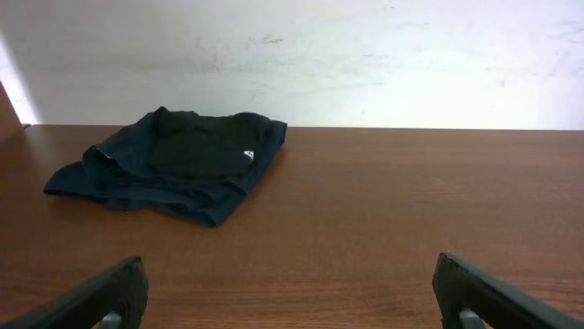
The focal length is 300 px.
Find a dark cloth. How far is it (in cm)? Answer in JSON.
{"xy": [203, 144], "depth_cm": 43.3}
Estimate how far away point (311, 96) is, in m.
0.60
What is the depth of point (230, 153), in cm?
42.5
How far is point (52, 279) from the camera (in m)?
0.29
